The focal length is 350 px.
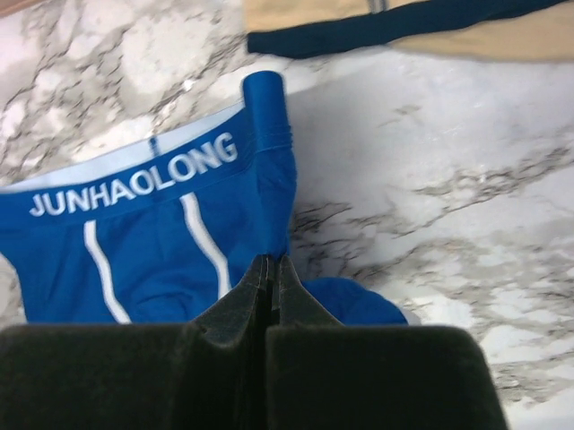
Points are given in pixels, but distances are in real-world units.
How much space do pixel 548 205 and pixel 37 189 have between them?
355 mm

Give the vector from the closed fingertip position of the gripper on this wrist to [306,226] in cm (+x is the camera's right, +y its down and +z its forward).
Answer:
(1.7, -1.4, 9.1)

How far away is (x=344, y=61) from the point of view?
0.659 ft

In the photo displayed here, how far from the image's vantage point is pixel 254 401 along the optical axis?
6.4 cm

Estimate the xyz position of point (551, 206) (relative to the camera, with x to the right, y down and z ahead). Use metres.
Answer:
(0.154, -0.006, 0.204)

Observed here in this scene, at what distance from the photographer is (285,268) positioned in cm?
12.2

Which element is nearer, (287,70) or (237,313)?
(237,313)

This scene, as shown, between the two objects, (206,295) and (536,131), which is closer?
(536,131)

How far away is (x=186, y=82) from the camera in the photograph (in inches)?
8.80

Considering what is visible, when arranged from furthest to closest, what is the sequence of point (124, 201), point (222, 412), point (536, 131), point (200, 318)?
1. point (124, 201)
2. point (536, 131)
3. point (200, 318)
4. point (222, 412)

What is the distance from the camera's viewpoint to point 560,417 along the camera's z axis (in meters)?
0.250

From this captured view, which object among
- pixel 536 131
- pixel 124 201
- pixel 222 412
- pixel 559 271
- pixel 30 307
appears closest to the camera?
pixel 222 412

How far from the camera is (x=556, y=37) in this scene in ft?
0.562

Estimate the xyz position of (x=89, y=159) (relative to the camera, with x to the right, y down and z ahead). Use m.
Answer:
(-0.148, -0.043, 0.258)

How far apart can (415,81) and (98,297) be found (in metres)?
0.288

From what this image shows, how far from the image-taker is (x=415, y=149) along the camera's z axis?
0.209 metres

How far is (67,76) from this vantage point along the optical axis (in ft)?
0.784

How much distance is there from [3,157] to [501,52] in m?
0.350

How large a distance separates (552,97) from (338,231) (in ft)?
0.461

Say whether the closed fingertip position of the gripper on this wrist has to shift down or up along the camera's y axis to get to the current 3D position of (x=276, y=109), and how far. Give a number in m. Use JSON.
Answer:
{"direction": "up", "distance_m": 0.072}

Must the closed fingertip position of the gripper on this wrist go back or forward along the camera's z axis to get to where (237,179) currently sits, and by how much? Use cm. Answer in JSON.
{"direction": "forward", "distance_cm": 8.3}

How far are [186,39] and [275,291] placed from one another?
0.183 metres

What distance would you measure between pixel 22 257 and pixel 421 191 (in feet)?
1.059

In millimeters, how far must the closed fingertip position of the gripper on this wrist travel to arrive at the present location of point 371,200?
100

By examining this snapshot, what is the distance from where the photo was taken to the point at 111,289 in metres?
0.285

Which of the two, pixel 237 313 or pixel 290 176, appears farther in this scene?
pixel 290 176

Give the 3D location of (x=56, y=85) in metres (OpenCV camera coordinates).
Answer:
(-0.164, -0.093, 0.243)
